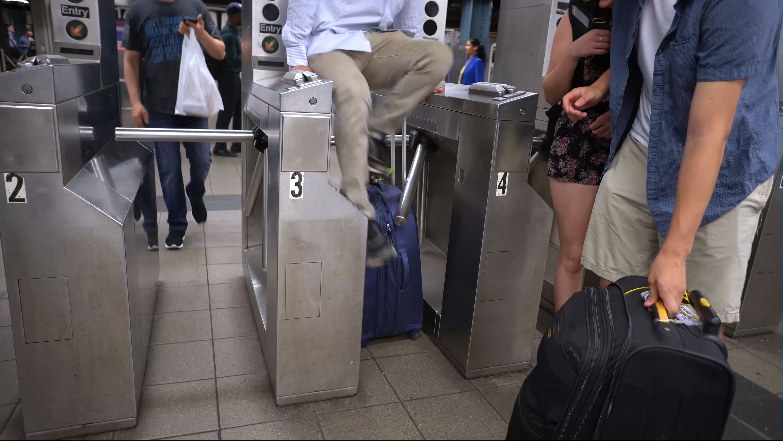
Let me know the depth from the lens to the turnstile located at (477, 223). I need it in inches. ~88.5 in
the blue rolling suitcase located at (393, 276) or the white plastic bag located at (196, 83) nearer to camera the blue rolling suitcase
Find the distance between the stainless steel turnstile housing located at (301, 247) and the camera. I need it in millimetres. ~1991 mm
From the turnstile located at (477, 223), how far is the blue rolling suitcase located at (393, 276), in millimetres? ~409 mm
